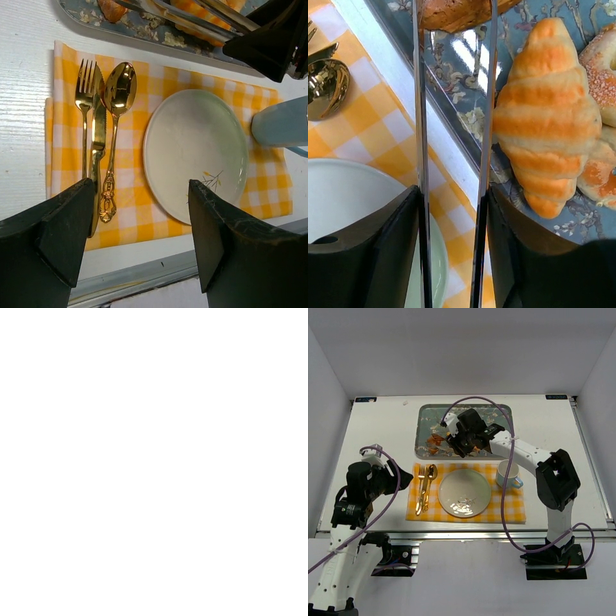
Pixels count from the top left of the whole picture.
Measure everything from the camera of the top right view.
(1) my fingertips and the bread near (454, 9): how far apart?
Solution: Estimated at 15.0 cm.
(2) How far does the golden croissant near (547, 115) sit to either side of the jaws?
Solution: That's 6.0 cm right.
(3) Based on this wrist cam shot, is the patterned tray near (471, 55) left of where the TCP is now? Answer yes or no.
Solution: No.
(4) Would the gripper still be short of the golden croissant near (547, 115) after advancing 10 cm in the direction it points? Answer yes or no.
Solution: No.
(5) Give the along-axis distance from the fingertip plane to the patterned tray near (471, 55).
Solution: The patterned tray near (471, 55): 13.8 cm.
